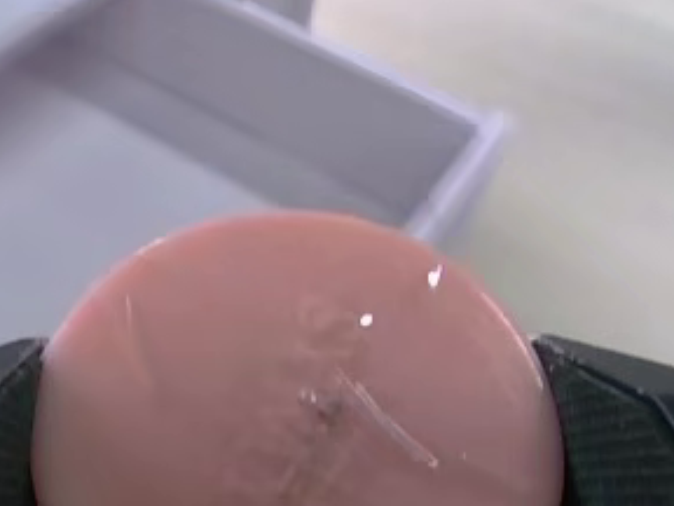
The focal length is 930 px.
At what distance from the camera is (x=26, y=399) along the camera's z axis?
8.5cm

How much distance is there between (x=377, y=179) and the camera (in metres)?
0.252

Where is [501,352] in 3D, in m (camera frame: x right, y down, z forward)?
(0.016, 0.010, 0.094)

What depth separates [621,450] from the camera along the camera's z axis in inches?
3.19

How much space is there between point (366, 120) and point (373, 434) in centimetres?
16.6

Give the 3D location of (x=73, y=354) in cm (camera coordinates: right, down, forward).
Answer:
(-2.6, 1.0, 8.9)

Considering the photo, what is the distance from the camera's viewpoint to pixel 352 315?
0.094 metres

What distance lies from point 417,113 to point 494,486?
0.533ft

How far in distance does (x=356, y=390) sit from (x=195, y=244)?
2.3cm

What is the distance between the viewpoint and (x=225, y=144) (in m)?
0.258

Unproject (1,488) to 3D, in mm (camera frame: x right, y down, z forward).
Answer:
(-29, 20, 76)

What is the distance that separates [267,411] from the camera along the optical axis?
87 millimetres

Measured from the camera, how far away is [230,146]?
0.846 feet

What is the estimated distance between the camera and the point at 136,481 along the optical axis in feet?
0.270

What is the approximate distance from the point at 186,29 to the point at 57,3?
39 mm

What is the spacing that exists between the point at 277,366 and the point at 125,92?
19.4 centimetres

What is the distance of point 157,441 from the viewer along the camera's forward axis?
84 millimetres

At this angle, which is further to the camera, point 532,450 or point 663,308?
point 663,308

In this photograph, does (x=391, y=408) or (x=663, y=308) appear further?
(x=663, y=308)

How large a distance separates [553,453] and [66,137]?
0.636 ft
